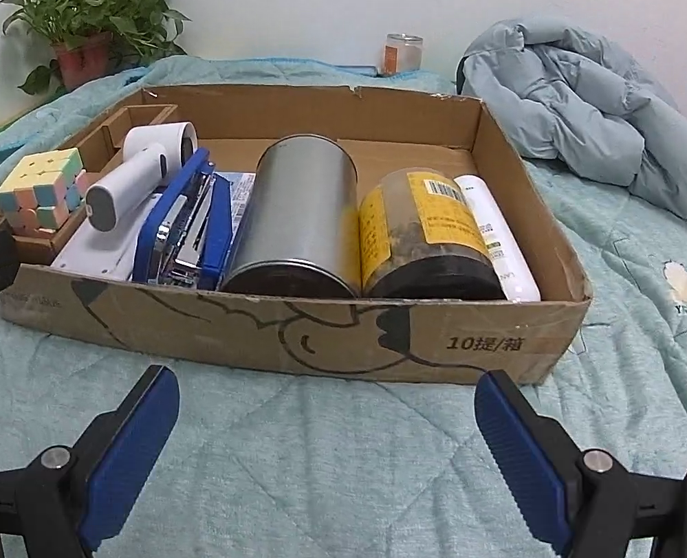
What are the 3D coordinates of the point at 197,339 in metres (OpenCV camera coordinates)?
(-0.088, 0.038, 0.245)

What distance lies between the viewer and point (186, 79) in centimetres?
77.6

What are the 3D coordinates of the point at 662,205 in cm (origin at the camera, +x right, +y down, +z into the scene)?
(45.4, -9.5, 46.6)

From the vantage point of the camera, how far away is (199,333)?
241 mm

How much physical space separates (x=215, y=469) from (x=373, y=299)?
0.128m

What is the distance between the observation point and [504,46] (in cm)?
51.7

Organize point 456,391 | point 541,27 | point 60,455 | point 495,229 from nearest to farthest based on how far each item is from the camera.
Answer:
point 60,455, point 456,391, point 495,229, point 541,27

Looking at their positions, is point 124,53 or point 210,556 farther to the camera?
point 124,53

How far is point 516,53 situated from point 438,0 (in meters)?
0.447

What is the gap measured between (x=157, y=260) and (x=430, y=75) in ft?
2.608

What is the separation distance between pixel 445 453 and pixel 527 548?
7.5 centimetres

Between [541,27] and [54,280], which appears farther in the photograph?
[541,27]

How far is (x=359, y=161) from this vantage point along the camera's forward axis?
46.8 cm

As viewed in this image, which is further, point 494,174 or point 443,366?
point 494,174

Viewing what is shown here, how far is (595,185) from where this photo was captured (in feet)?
1.641

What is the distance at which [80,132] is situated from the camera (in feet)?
1.205

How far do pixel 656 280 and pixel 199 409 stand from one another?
1.339 ft

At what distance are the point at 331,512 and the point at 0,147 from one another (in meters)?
0.636

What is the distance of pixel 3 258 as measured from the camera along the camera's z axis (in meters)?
0.101

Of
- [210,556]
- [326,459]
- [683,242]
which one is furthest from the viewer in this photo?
[683,242]

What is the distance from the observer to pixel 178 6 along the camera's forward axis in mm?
834

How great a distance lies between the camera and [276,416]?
0.239 m

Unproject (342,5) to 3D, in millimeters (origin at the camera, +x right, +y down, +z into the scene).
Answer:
(4, -635, 835)
